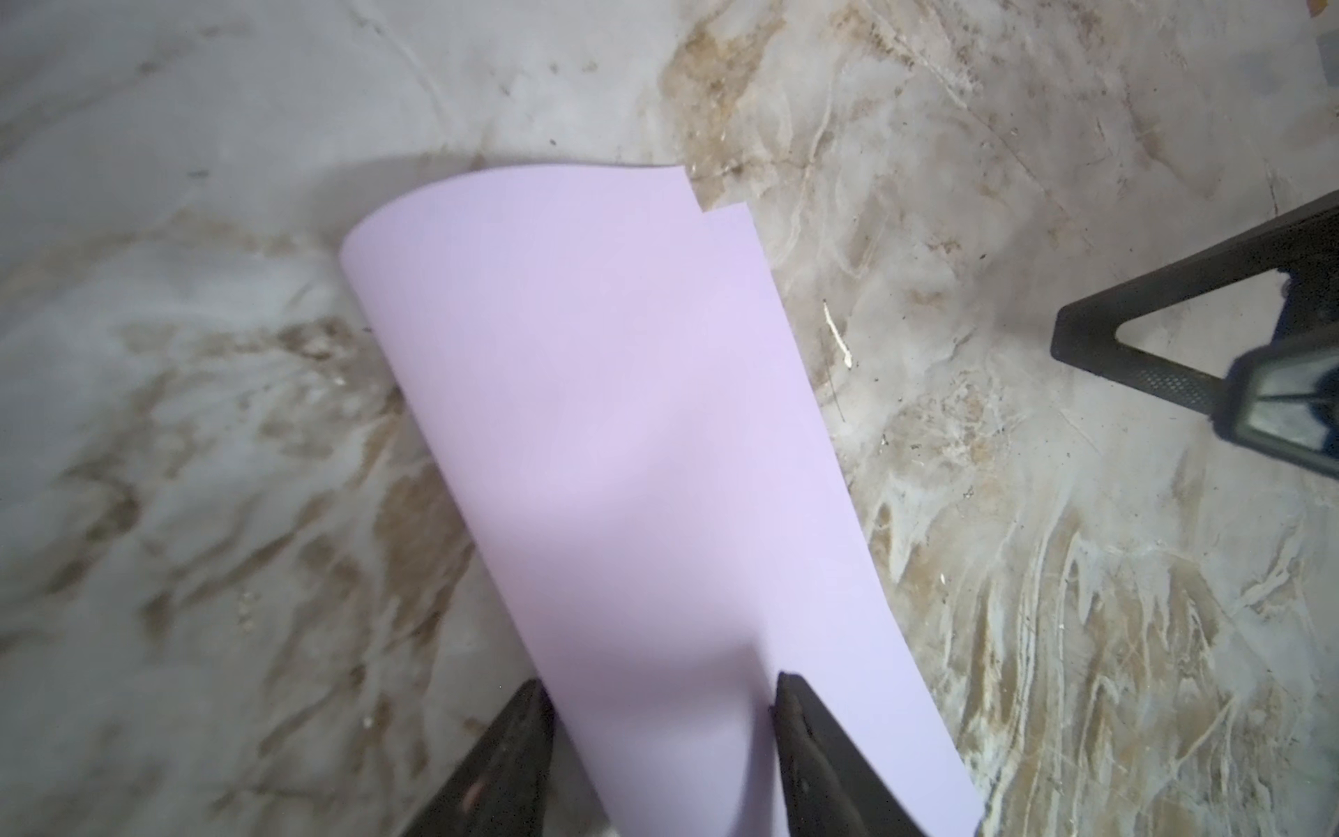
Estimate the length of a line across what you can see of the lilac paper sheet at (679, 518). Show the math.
Physical size ~ 9.1 cm
Edges: (499, 589), (834, 457)
Size in the image = sqrt((834 - 499)**2 + (589 - 457)**2) = 360 px
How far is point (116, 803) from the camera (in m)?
0.07
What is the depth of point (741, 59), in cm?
13.0
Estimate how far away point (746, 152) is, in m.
0.13
